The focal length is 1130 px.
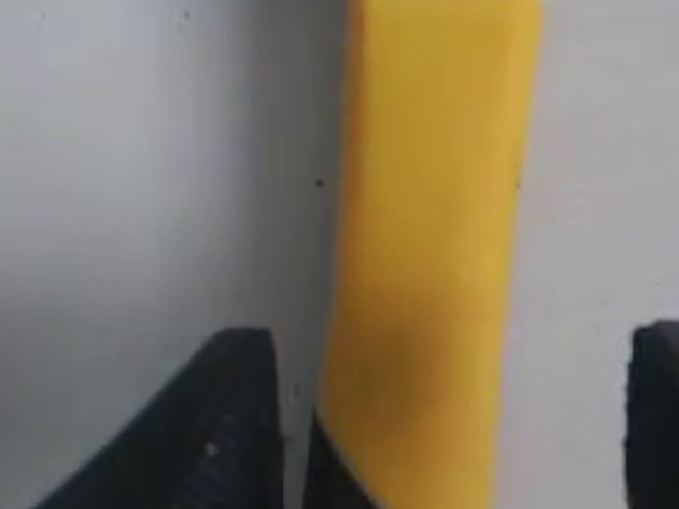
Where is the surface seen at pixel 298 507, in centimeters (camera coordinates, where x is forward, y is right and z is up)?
(18.2, -0.6, -3.8)

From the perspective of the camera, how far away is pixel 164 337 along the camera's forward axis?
0.177 metres

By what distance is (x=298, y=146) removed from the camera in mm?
164

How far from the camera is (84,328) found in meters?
0.178

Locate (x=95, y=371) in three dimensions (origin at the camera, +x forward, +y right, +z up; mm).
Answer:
(180, -36, -17)

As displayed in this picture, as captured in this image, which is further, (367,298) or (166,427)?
(367,298)

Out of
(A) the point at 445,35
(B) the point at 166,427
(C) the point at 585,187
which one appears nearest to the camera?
(B) the point at 166,427

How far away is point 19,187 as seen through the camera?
17.3 cm

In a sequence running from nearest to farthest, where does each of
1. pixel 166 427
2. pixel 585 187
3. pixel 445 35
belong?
pixel 166 427 < pixel 445 35 < pixel 585 187

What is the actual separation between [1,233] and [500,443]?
0.265ft

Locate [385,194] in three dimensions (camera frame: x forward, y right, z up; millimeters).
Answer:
(147, 6, 8)

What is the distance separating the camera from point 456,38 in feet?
0.452

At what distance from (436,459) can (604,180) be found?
1.76 inches

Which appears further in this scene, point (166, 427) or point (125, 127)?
point (125, 127)

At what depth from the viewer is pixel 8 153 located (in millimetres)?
171

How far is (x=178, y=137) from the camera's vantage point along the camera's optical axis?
0.546 feet

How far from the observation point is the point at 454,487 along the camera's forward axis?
0.159m

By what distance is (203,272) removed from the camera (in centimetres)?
17.3

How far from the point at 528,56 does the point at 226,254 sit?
57 mm

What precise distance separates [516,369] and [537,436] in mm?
11

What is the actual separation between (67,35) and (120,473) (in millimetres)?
89

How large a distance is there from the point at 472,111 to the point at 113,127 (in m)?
0.056

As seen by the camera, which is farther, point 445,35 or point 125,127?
point 125,127
